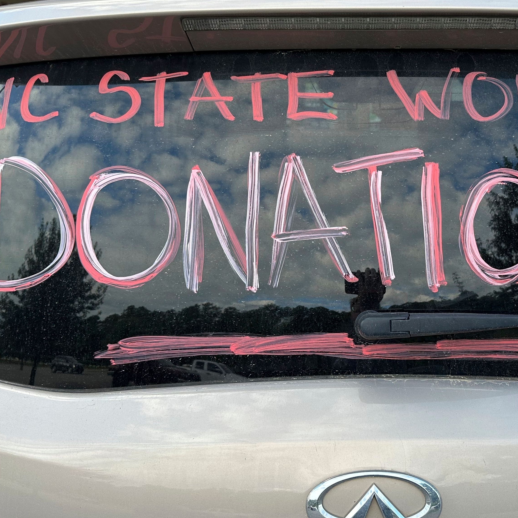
Depth reading at the rear wiper blade? A rough figure will do.
Answer: Approximately 97 cm.
The chrome badge is how far from the camera? A rough figure will do.
Answer: Roughly 90 cm.
